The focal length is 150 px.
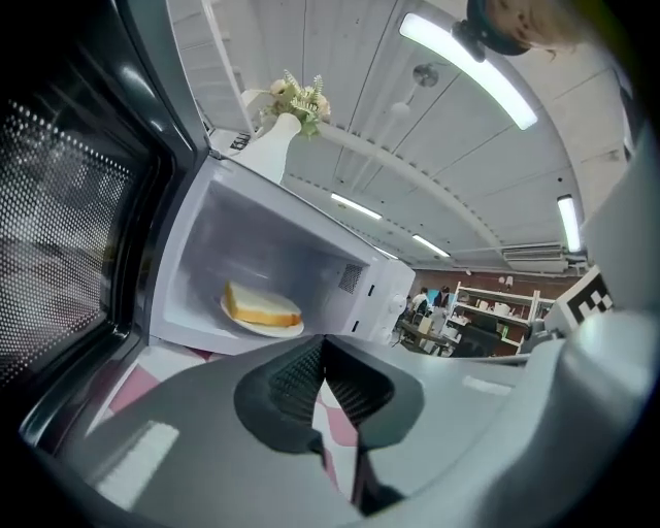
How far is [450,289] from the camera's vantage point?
341.5 centimetres

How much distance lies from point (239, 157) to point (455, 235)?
14.200 feet

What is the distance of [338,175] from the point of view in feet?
10.20

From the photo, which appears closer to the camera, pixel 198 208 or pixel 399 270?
pixel 198 208

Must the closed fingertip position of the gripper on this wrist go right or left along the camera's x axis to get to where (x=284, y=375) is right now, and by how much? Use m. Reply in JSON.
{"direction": "left", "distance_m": 0.027}

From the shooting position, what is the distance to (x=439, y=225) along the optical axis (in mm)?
3092

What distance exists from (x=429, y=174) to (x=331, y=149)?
1691 mm

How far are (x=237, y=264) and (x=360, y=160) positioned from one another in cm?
278.8

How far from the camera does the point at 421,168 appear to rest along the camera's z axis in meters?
1.99

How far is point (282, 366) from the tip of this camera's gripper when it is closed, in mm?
59

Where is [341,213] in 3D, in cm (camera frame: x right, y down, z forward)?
(39.2, -131.0, 431.6)

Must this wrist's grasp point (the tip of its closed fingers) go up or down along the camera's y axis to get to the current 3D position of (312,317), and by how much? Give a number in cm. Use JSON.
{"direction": "down", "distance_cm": 8.1}

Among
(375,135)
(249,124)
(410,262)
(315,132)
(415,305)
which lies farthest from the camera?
(410,262)

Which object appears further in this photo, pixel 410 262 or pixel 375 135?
pixel 410 262

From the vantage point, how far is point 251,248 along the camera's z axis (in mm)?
409

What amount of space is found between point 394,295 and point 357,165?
115.78 inches

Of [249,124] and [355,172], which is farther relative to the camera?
[355,172]

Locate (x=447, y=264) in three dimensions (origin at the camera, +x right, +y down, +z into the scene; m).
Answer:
(3.389, 0.133, 3.806)

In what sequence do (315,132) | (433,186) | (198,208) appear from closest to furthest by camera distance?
(198,208), (315,132), (433,186)

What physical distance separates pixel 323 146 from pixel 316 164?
1.973 feet

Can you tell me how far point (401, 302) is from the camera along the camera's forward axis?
0.29 metres

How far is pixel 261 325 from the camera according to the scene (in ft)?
0.68

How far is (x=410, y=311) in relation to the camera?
3.56 meters

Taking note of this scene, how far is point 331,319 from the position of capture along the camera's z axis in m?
0.31

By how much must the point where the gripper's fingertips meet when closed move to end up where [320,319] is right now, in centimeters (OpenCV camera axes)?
(-2.5, 7.9, 22.2)

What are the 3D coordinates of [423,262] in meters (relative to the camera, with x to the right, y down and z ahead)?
(2.777, 0.076, 4.126)

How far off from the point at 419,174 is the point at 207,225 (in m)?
2.73
